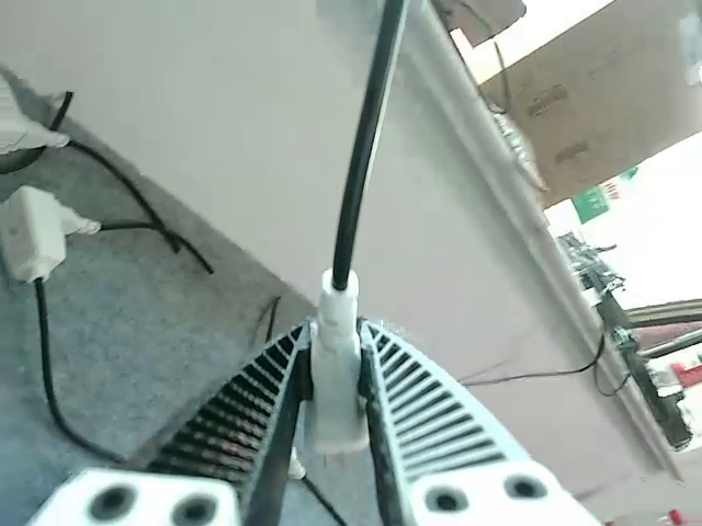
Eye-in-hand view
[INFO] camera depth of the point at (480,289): 614 mm
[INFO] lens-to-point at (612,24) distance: 440 mm
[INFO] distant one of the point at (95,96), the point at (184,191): The point at (184,191)
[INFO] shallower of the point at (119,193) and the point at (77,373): The point at (77,373)
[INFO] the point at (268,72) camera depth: 403 mm
